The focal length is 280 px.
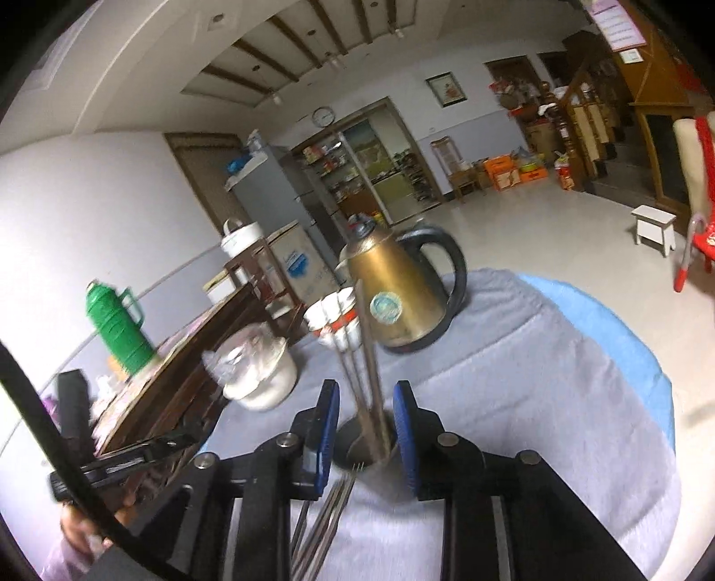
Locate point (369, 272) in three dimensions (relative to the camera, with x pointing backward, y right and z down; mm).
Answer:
(-441, 12, -68)

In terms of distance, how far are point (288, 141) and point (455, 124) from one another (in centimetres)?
278.1

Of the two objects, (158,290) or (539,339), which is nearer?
(539,339)

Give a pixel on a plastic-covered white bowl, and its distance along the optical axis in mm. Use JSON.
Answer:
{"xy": [259, 371], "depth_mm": 504}

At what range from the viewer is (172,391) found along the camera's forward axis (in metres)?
0.545

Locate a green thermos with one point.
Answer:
[119, 326]

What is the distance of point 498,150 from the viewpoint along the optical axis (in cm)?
350.2

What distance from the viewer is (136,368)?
56.5 centimetres

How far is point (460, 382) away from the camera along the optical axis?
0.364m

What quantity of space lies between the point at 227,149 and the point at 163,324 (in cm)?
275.0

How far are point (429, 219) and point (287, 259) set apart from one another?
247.6cm

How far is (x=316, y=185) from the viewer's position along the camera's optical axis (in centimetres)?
348.9

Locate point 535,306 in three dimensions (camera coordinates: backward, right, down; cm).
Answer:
(-39.2, 28.7, -1.4)

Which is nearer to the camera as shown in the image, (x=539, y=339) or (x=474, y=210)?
(x=539, y=339)

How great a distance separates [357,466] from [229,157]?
386.1 cm

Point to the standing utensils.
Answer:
(367, 358)

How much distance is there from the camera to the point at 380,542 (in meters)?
0.219

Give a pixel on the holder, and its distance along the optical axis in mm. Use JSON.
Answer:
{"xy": [358, 447], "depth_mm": 249}

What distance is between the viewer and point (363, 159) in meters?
4.256

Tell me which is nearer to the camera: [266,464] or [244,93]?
[266,464]

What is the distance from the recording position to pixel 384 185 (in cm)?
449.0

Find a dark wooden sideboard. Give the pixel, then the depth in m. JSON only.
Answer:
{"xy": [179, 371], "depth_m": 0.585}

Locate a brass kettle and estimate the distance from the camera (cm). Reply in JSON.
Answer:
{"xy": [393, 300], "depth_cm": 43.7}
